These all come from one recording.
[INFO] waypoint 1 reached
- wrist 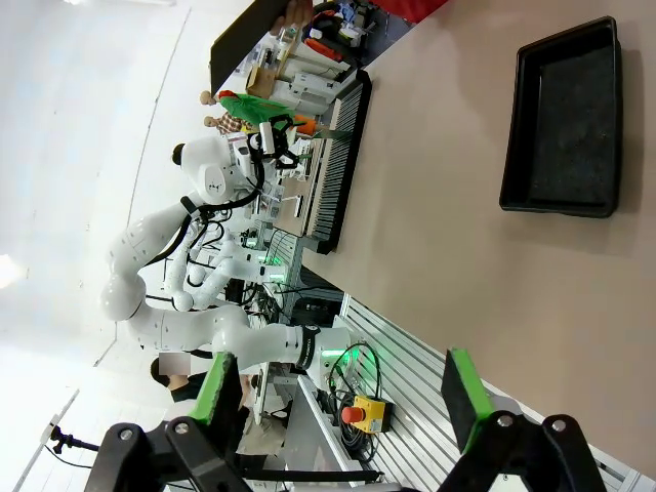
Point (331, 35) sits 3.30 m from the camera.
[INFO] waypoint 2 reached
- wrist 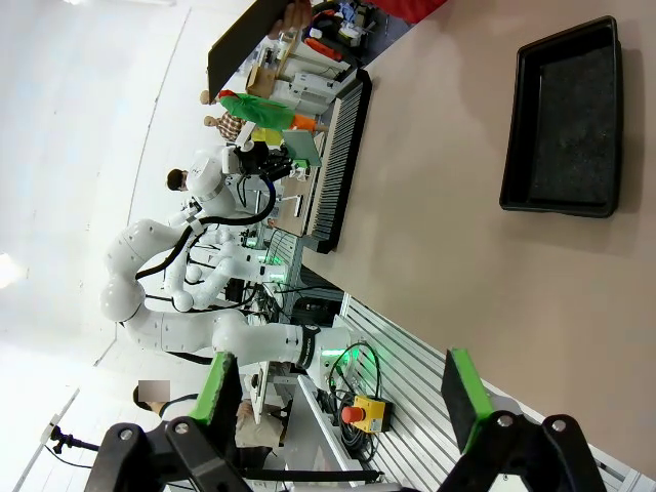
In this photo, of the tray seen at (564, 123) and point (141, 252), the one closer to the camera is the tray seen at (564, 123).
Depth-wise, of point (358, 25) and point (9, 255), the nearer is point (358, 25).
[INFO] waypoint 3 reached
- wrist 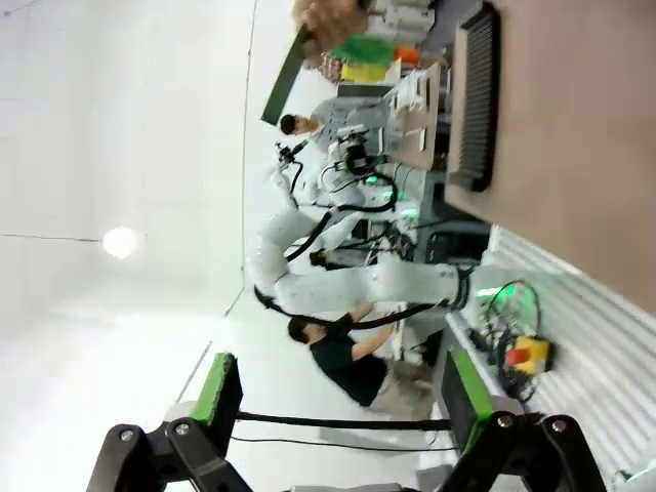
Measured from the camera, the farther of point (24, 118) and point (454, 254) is point (24, 118).
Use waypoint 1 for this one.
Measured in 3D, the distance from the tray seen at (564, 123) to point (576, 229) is 0.11 m.
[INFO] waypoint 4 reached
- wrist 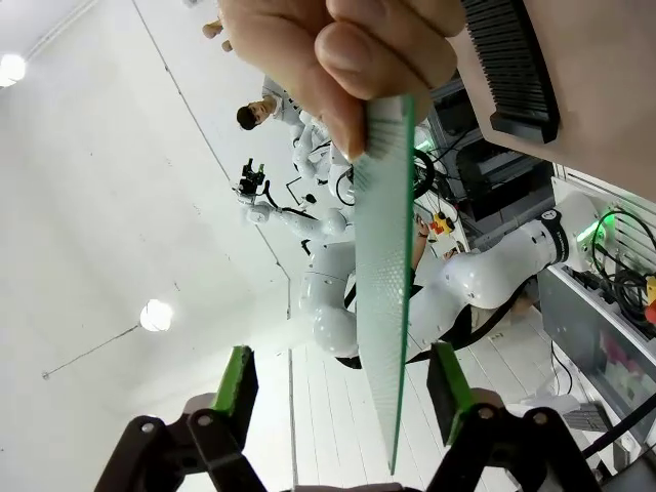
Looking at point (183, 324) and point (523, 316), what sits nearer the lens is point (523, 316).
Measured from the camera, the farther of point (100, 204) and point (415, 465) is point (100, 204).
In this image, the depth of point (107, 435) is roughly 4.02 m.
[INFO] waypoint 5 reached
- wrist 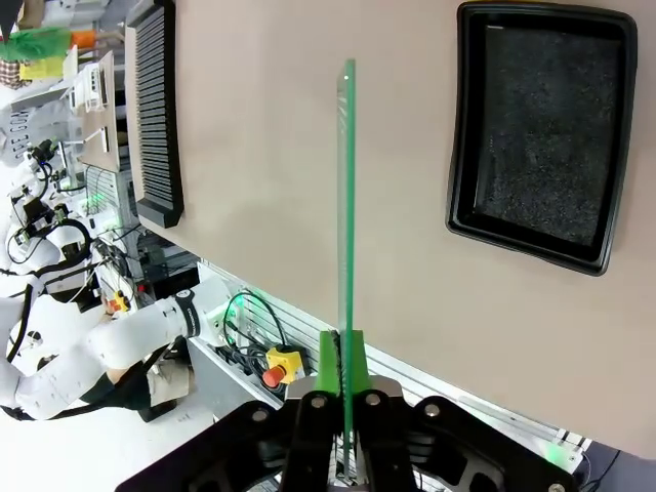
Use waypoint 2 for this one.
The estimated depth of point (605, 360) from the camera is 0.22 m.
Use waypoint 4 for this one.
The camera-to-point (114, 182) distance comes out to 4.46 m.
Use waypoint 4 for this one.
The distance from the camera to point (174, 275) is 5.28 m.
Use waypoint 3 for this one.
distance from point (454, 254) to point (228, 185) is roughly 3.72 m
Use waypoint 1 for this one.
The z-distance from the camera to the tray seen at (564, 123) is 0.29 m.
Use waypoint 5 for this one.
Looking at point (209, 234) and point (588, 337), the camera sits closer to point (588, 337).
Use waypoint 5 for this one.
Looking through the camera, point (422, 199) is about 0.34 m away.
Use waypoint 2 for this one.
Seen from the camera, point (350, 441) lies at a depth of 0.88 m.
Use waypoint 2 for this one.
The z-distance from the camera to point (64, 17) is 3.60 m.
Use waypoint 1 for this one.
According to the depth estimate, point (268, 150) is 0.87 m from the camera.
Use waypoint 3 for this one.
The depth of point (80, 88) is 4.37 m.
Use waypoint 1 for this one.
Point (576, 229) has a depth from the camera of 0.28 m.
